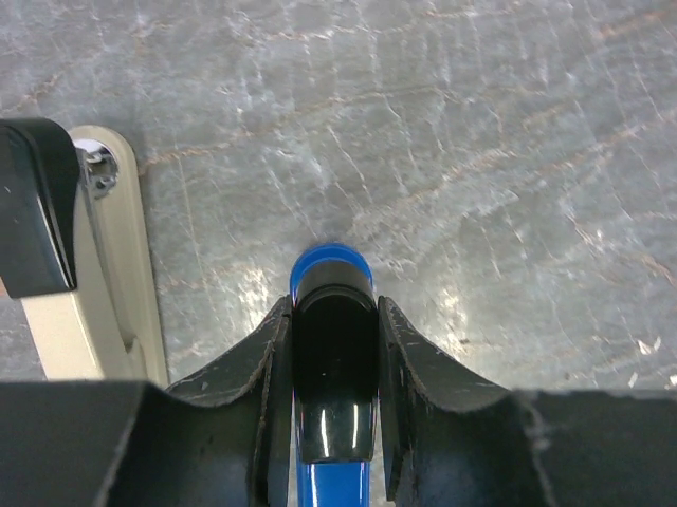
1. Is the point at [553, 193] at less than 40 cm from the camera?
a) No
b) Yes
b
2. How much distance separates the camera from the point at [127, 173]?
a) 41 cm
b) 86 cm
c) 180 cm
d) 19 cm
d
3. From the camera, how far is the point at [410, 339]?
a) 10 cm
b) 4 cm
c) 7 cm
a
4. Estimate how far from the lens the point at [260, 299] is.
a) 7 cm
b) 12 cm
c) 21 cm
c
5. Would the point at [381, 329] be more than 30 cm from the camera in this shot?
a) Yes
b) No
b
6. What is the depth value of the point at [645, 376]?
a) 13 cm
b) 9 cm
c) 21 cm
c
